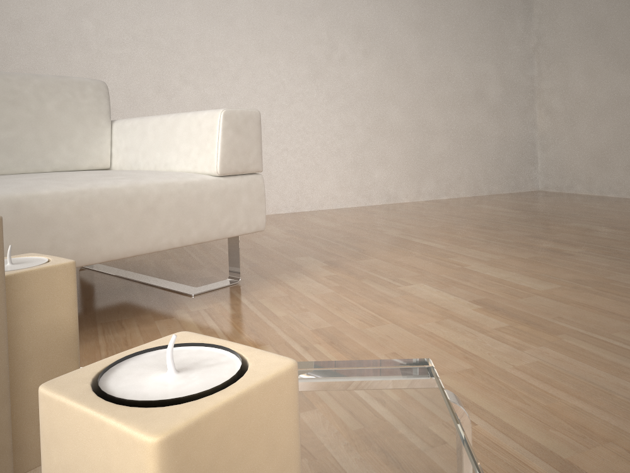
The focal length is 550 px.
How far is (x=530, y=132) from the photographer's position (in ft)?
14.6

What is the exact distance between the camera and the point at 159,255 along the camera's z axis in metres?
2.44

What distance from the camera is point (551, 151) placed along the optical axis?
4381 mm

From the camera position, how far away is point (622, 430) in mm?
919

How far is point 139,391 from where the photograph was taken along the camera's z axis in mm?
195

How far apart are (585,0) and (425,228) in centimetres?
243

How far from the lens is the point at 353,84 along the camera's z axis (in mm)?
3757

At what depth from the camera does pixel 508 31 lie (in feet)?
13.9

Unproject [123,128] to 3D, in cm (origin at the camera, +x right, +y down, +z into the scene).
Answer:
(-69, -39, 196)

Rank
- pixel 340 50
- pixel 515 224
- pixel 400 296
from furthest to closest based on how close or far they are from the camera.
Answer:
pixel 340 50 → pixel 515 224 → pixel 400 296

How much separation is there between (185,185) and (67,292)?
1.16 metres

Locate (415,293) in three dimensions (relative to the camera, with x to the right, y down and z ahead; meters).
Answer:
(0.30, 0.17, 1.71)

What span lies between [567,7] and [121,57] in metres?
3.28

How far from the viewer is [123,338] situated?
4.65ft

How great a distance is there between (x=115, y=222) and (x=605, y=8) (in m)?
3.82

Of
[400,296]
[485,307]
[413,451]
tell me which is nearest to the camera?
[413,451]

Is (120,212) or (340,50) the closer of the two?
(120,212)

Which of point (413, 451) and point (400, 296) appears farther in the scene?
point (400, 296)

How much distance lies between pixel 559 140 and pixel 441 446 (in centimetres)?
438

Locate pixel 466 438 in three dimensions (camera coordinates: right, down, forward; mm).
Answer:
(110, 144, 426)

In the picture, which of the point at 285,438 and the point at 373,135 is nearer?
the point at 285,438

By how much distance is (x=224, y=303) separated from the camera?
5.51 ft

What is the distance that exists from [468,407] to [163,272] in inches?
54.8
